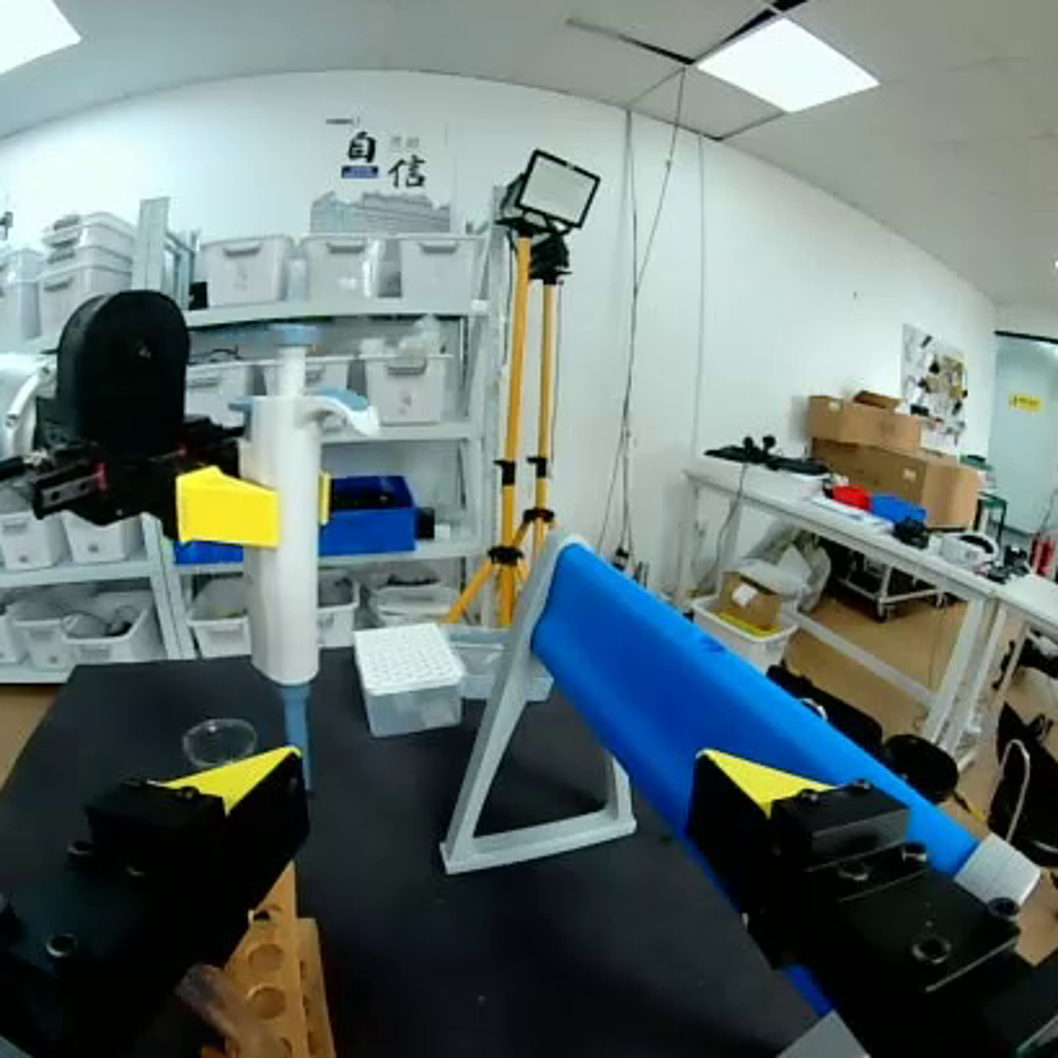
further back: the white tip box or the held pipette: white tip box
the white tip box real width (cm): 10.9
distance between the held pipette at [280, 544] and the white tip box at [410, 679] (cm): 38.0
